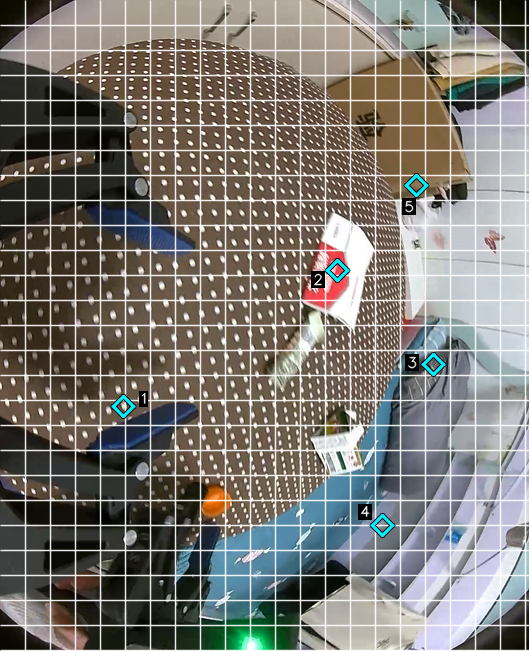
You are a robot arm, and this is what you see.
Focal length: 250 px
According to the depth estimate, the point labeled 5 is 65.0 centimeters from the camera.
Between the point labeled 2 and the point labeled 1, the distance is 21.3 centimeters.
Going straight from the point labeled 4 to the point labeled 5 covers 200.9 centimeters.
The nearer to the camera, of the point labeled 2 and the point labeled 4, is the point labeled 2.
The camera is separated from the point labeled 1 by 14.5 centimeters.
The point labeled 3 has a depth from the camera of 103.7 centimeters.
